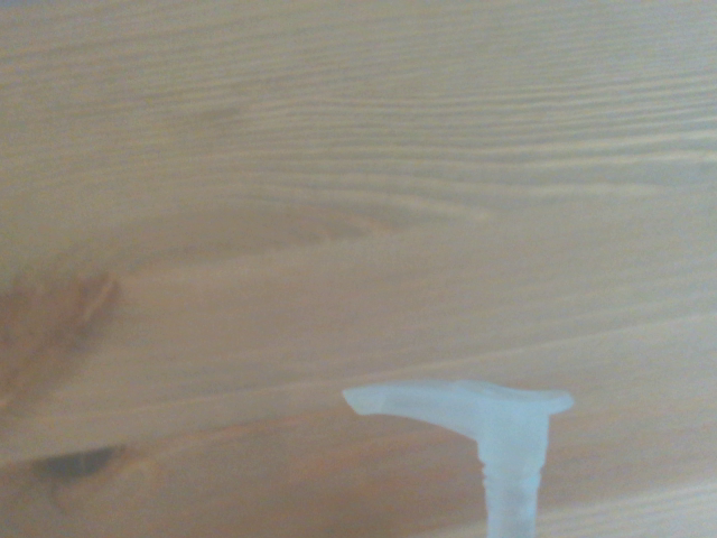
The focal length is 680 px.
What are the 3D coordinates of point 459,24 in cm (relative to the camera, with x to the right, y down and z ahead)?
(3.0, -7.2, 19.3)

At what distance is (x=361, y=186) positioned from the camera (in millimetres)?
183

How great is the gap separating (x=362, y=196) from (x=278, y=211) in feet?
0.075

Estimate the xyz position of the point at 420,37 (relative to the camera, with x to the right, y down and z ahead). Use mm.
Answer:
(18, -67, 192)

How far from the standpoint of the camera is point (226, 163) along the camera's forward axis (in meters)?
0.182

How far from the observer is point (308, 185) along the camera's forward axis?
0.599ft

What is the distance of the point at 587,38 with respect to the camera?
0.194m

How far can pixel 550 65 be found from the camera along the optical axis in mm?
192

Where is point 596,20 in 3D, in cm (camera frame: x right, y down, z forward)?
(6.9, -7.3, 19.5)

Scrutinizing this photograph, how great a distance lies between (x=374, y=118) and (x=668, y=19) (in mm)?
91

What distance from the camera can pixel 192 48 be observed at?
0.187 m

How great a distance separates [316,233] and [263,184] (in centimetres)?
2.0

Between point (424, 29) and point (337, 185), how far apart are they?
5.2 cm

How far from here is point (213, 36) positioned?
18.8 centimetres

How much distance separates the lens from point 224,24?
0.617 ft

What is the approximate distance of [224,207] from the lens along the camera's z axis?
0.592ft
